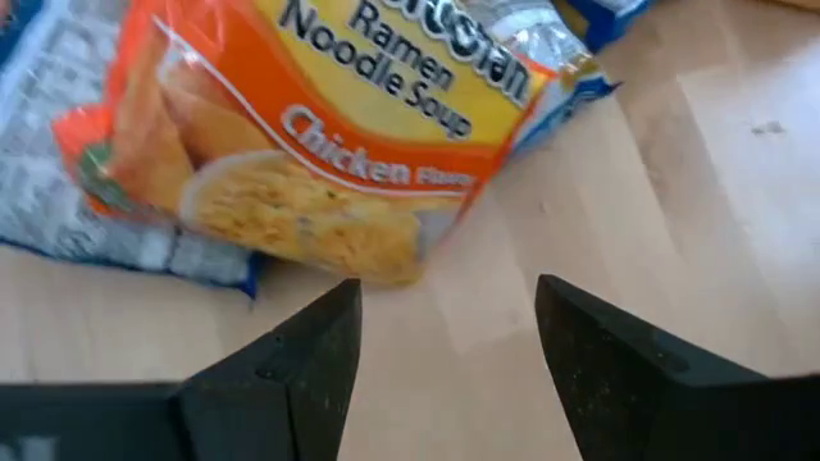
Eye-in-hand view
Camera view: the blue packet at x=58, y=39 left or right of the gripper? left
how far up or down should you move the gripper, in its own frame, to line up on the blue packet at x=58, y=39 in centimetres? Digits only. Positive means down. -7
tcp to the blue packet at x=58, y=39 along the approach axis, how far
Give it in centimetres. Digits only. 6
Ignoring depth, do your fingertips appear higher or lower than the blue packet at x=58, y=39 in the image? lower
